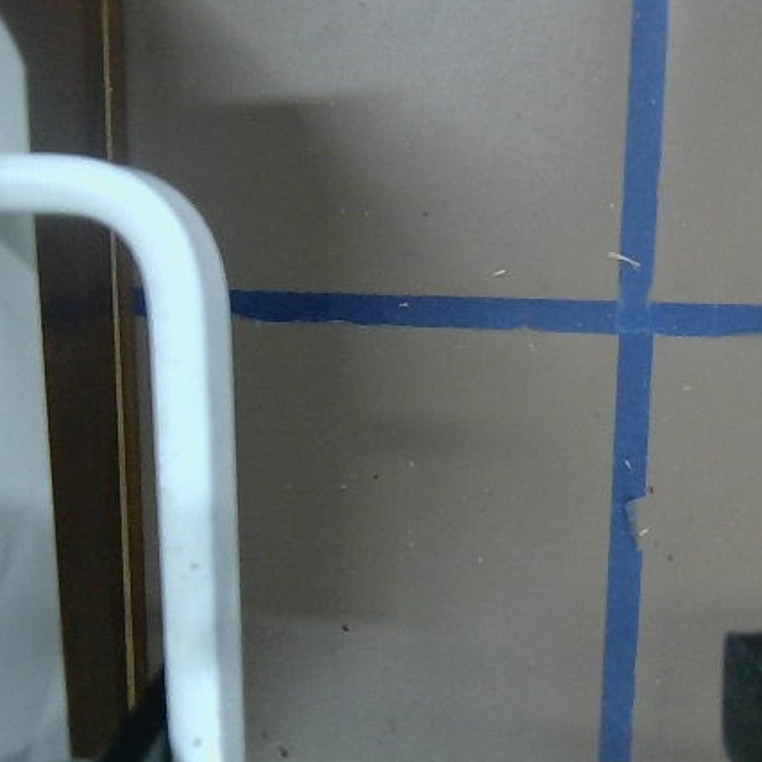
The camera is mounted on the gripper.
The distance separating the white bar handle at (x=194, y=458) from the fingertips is 7 cm.
